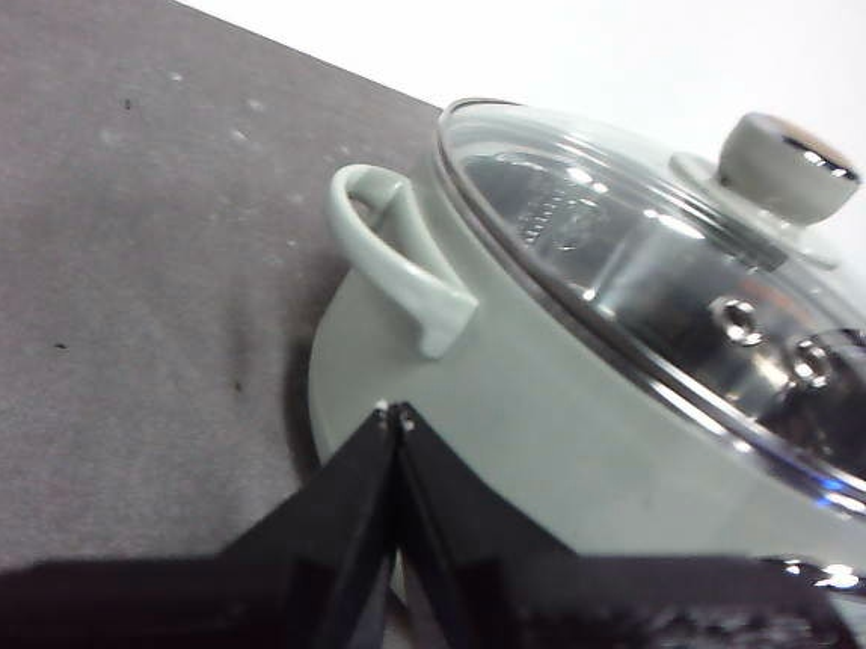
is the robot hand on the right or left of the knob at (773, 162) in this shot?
Left.

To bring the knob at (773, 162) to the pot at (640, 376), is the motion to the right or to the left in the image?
Left.

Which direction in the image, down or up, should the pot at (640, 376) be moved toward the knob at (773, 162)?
Up.

